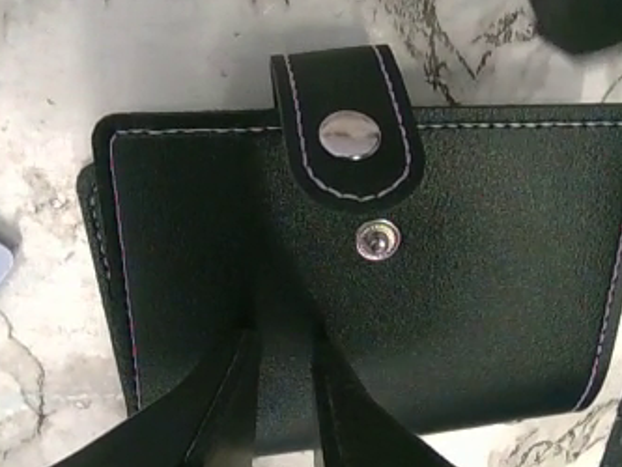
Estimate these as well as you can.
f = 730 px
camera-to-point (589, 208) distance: 14.2 cm
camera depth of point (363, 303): 14.5 cm
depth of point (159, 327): 14.1 cm
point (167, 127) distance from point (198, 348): 4.5 cm
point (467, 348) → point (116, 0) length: 9.7 cm
